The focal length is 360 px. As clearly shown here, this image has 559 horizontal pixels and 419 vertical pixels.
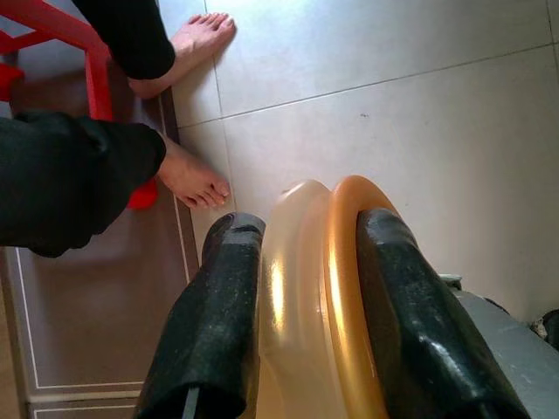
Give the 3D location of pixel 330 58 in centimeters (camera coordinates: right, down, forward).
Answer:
(9.2, -28.1, 65.1)

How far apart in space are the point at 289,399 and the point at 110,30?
537 millimetres

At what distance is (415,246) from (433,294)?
0.016 metres

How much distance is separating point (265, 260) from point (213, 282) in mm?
17

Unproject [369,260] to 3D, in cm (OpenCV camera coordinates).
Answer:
(1.9, 1.1, 7.5)

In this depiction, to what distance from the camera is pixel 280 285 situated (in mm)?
75

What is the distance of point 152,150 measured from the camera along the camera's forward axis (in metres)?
0.506

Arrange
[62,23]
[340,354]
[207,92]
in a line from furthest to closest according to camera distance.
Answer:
1. [207,92]
2. [62,23]
3. [340,354]

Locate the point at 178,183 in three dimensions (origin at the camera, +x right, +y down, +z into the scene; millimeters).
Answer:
(-176, -44, 606)

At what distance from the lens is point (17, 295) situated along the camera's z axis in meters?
0.767

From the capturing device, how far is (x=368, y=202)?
3.96 inches

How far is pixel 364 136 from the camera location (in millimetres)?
642

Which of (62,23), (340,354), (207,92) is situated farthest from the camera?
(207,92)

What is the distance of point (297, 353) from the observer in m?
0.070

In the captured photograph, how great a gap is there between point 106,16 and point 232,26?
0.906 ft

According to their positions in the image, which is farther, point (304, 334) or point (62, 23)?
point (62, 23)

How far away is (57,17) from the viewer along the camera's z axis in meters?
0.566

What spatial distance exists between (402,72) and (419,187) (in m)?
0.209

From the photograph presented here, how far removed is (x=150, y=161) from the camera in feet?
1.639

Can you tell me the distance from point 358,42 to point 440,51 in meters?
0.144

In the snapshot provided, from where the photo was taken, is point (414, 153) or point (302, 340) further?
point (414, 153)

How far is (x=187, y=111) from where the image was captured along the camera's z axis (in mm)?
710
